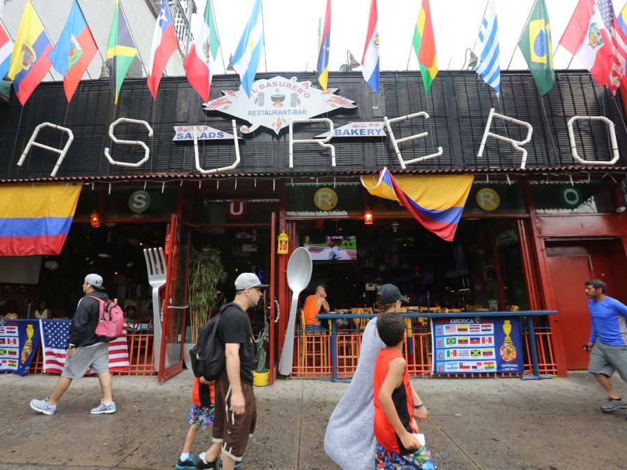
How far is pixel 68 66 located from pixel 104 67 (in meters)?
2.28

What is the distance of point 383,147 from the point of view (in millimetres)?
8099

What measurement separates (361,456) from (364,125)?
718 centimetres

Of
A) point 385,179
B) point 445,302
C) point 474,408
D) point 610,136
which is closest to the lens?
point 474,408

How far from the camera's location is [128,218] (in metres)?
7.25

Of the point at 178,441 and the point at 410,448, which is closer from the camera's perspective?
the point at 410,448

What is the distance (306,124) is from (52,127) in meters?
6.34

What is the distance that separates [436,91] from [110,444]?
372 inches

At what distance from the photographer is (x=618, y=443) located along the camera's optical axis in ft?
12.8

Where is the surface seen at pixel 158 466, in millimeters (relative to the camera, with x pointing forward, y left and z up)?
(3218, 1522, -2263)

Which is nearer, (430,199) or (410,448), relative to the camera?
(410,448)

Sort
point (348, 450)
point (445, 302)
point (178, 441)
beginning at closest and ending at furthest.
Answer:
point (348, 450)
point (178, 441)
point (445, 302)

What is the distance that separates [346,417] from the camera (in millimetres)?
2615

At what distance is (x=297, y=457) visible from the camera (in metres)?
3.47

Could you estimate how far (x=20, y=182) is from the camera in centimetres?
642

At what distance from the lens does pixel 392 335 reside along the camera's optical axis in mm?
2258

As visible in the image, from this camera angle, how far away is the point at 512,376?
646cm

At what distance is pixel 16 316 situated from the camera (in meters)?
7.48

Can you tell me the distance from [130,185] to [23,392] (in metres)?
4.11

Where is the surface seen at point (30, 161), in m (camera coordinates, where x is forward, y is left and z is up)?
(7.91, 6.94, 1.80)

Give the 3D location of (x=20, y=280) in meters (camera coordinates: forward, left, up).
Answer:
(9.16, 8.32, -1.30)

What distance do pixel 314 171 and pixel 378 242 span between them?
5.74m
